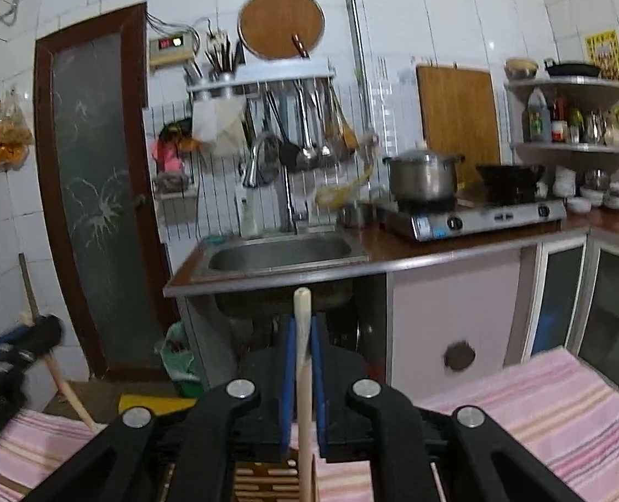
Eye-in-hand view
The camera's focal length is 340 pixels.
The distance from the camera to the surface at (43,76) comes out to 110.4 centimetres.
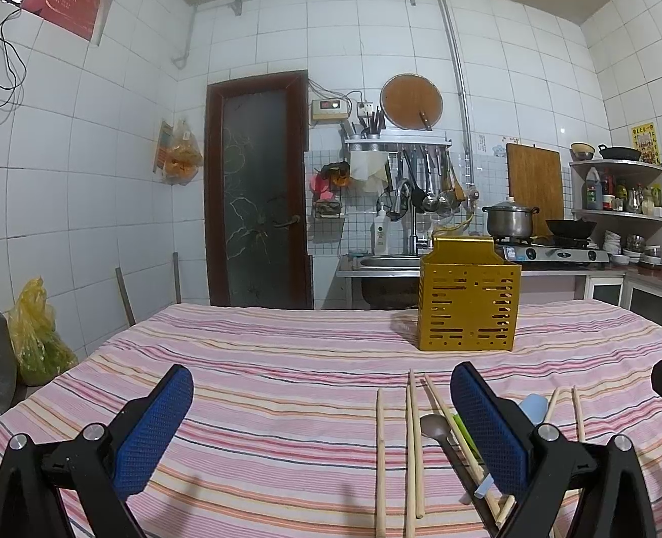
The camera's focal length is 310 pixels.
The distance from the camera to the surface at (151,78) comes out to 139.5 centimetres.
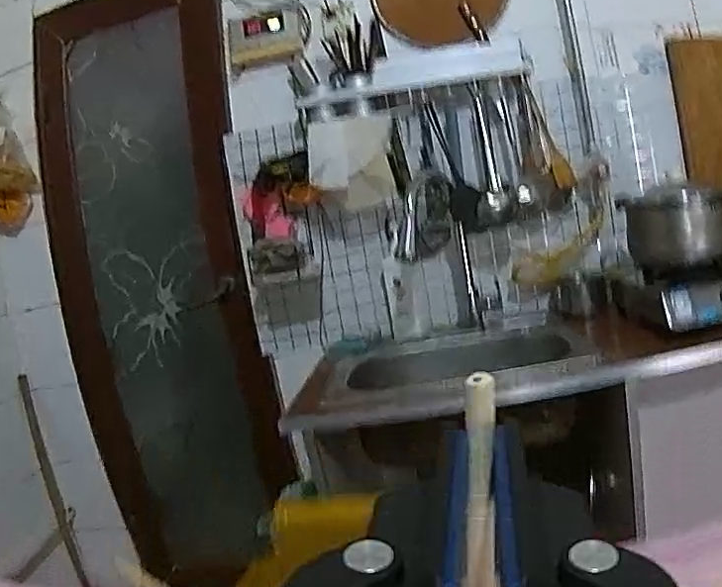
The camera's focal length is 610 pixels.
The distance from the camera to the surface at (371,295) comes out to 159.1 centimetres.
